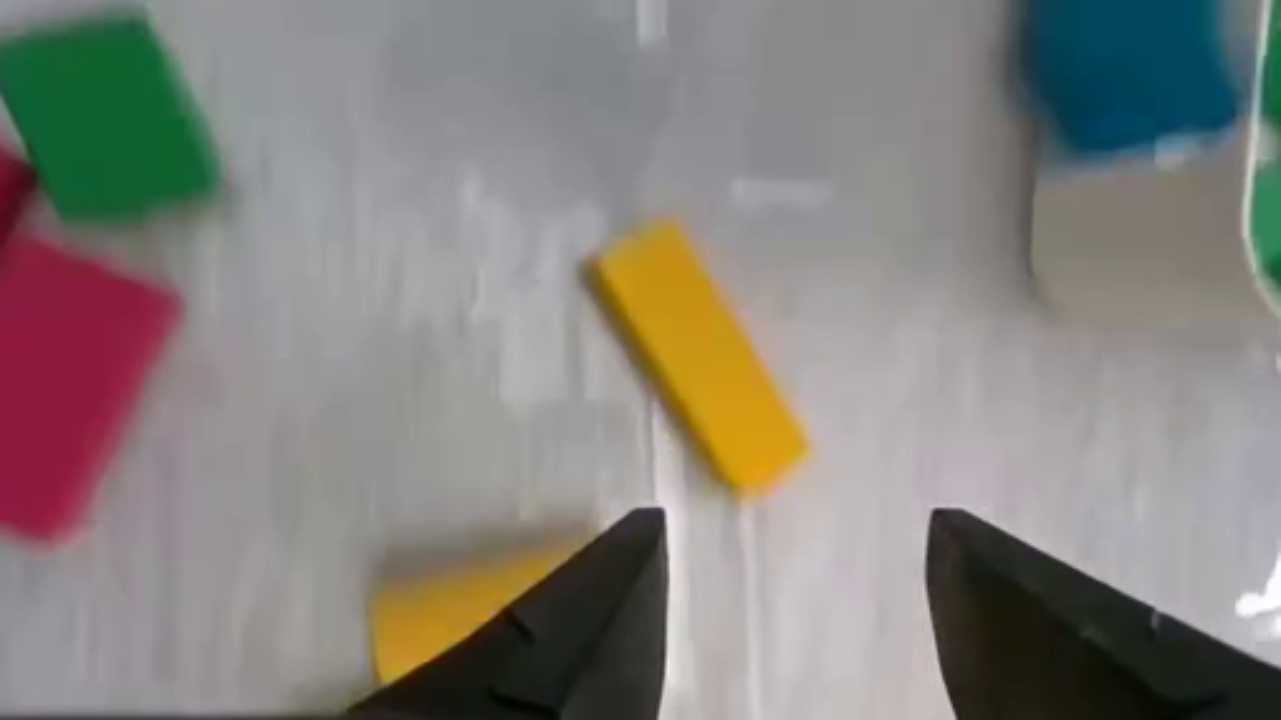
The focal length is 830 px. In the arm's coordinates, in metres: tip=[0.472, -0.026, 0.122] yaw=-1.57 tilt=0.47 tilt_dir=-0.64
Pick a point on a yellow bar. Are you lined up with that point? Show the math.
Yellow bar: at (698, 360)
Where the gripper would land: (616, 484)
Error right in the picture ≈ 0.018 m
Error up in the picture ≈ 0.033 m
Picture right, in the arm's axes = (cos(yaw), sin(yaw)) = (cos(-1.57), sin(-1.57)) = (0.001, -1.000)
Picture up, in the arm's axes = (-sin(yaw), cos(yaw)) = (1.000, 0.001)
Move = error right × picture right + error up × picture up = 0.018 × (0.001, -1.000) + 0.033 × (1.000, 0.001) = (0.033, -0.018) m
Goal = tip + move = (0.472, -0.026) + (0.033, -0.018) = (0.505, -0.044) m
Length of the move = √(0.033² + (-0.018)²) = 0.038 m
Lined up (within 0.02 m)? 0.038 ≥ 0.02, so no
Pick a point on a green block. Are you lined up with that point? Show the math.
Green block: at (99, 117)
Where the gripper would land: (616, 484)
Error right in the picture ≈ -0.114 m
Error up in the picture ≈ 0.079 m
Picture right, in the arm's axes = (cos(yaw), sin(yaw)) = (cos(-1.57), sin(-1.57)) = (0.001, -1.000)
Picture up, in the arm's axes = (-sin(yaw), cos(yaw)) = (1.000, 0.001)
Move = error right × picture right + error up × picture up = -0.114 × (0.001, -1.000) + 0.079 × (1.000, 0.001) = (0.079, 0.114) m
Goal = tip + move = (0.472, -0.026) + (0.079, 0.114) = (0.551, 0.088) m
Length of the move = √(0.079² + 0.114²) = 0.139 m
Lined up (within 0.02 m)? 0.139 ≥ 0.02, so no
